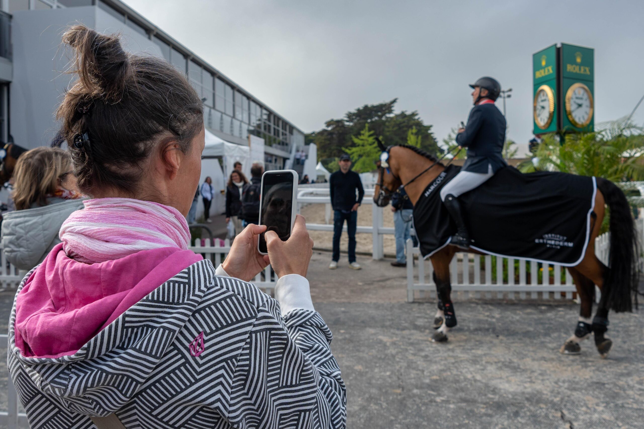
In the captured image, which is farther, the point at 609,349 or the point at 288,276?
the point at 609,349

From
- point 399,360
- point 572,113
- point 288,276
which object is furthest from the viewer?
point 572,113

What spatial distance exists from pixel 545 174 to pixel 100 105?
166 inches

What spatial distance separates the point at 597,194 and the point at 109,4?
20286 mm

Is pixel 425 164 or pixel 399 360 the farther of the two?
pixel 425 164

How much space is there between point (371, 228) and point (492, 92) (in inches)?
188

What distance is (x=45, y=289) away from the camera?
82cm

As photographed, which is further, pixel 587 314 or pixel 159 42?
pixel 159 42

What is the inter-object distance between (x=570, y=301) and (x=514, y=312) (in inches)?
38.2

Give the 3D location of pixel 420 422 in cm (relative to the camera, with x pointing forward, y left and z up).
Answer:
(280, -63, -133)

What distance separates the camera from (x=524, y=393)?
3.12 metres

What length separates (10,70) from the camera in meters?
12.2

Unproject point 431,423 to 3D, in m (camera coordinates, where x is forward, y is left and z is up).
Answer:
(2.77, -0.70, -1.33)

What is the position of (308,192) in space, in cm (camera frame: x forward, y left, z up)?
(1720, 53, 86)

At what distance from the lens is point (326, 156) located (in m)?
71.8

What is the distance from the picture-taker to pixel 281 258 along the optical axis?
1054mm

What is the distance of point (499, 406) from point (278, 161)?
44.8m

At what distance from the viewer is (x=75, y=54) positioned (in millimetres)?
837

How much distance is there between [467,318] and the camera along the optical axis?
4.96 metres

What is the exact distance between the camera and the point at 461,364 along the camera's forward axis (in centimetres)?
366

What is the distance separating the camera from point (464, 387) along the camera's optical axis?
10.6 ft

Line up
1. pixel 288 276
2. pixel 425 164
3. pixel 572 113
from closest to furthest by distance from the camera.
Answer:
pixel 288 276
pixel 425 164
pixel 572 113

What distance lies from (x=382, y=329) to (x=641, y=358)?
2.25 m
